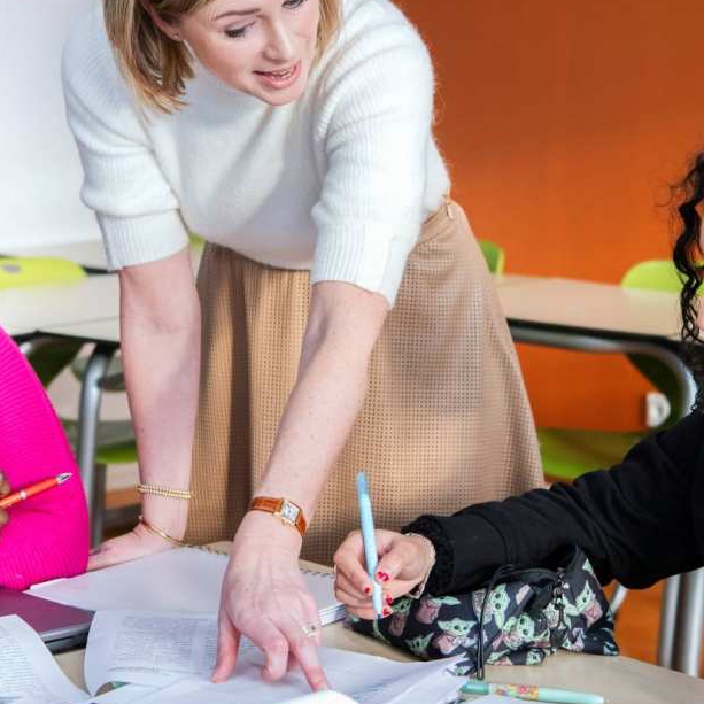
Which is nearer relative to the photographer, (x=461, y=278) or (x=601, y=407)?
(x=461, y=278)

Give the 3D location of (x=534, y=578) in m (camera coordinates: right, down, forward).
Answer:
(0.17, 0.21, 1.60)

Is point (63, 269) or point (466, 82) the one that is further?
point (466, 82)

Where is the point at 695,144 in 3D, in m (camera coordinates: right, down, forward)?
(0.96, -0.58, 4.75)

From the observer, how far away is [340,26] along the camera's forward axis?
1729 millimetres

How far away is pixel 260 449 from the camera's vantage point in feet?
6.64

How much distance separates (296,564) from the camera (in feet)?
4.93

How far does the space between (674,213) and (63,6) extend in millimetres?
3487

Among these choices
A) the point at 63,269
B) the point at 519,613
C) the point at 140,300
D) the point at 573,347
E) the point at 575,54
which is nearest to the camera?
the point at 519,613

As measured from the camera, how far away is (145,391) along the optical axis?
6.50 ft

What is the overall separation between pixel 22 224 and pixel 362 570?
344 cm

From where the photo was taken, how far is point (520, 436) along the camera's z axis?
205cm

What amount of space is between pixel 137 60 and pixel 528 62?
11.5 feet

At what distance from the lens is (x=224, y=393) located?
6.75 ft

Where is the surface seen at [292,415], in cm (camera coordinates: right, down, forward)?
(-6, 6, 162)

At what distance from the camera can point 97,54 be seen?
5.99ft

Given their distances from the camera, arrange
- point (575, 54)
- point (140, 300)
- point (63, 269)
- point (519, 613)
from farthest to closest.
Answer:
point (575, 54)
point (63, 269)
point (140, 300)
point (519, 613)

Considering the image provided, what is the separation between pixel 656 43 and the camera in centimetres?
478

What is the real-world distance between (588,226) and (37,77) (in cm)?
167

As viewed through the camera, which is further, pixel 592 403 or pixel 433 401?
pixel 592 403

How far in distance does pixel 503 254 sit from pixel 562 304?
1340 mm

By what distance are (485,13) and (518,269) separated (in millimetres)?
796

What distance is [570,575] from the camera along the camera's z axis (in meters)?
1.61
